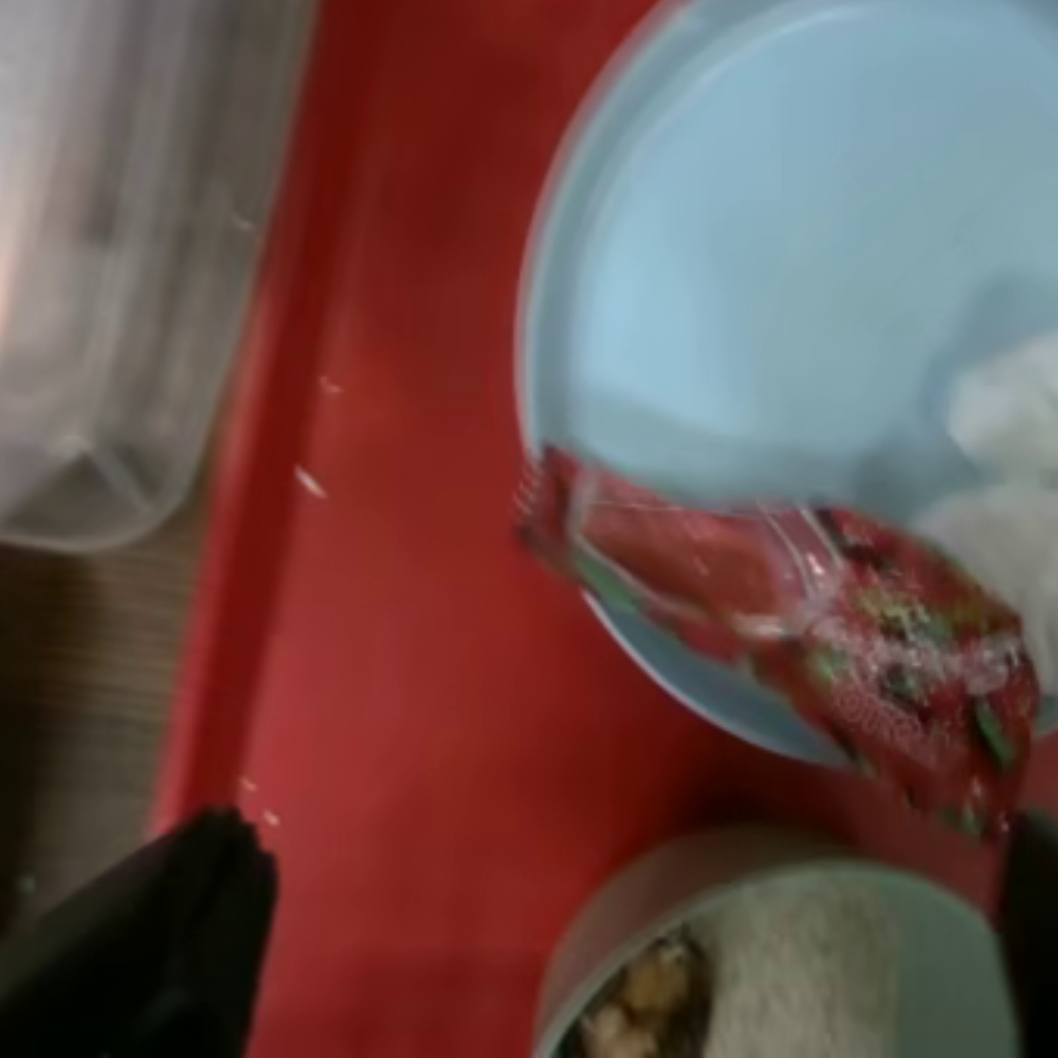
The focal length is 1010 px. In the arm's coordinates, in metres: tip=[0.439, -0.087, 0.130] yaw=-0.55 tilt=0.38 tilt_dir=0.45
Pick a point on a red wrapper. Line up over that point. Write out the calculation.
Red wrapper: at (795, 589)
Where the gripper would land: (502, 567)
Gap right in the picture ≈ 0.056 m
Gap up in the picture ≈ 0.000 m
Picture right, in the arm's axes = (cos(yaw), sin(yaw)) = (cos(-0.55), sin(-0.55)) = (0.853, -0.523)
Picture up, in the arm's axes = (-sin(yaw), cos(yaw)) = (0.523, 0.853)
Move = gap right · picture right + gap up · picture up = 0.056 · (0.853, -0.523) + 0.000 · (0.523, 0.853) = (0.048, -0.029) m
New position = tip + move = (0.439, -0.087) + (0.048, -0.029) = (0.487, -0.116) m
Length of the move = √(0.048² + (-0.029)²) = 0.056 m
Lined up to begin with (within 0.02 m)? 0.056 ≥ 0.02, so no
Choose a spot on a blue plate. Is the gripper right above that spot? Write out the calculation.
Blue plate: at (903, 119)
Where the gripper would land: (502, 567)
Gap right in the picture ≈ 0.089 m
Gap up in the picture ≈ 0.100 m
Picture right, in the arm's axes = (cos(yaw), sin(yaw)) = (cos(-0.55), sin(-0.55)) = (0.853, -0.523)
Picture up, in the arm's axes = (-sin(yaw), cos(yaw)) = (0.523, 0.853)
Move = gap right · picture right + gap up · picture up = 0.089 · (0.853, -0.523) + 0.100 · (0.523, 0.853) = (0.128, 0.039) m
New position = tip + move = (0.439, -0.087) + (0.128, 0.039) = (0.567, -0.048) m
Length of the move = √(0.128² + 0.039²) = 0.134 m
Lined up (within 0.02 m)? 0.134 ≥ 0.02, so no
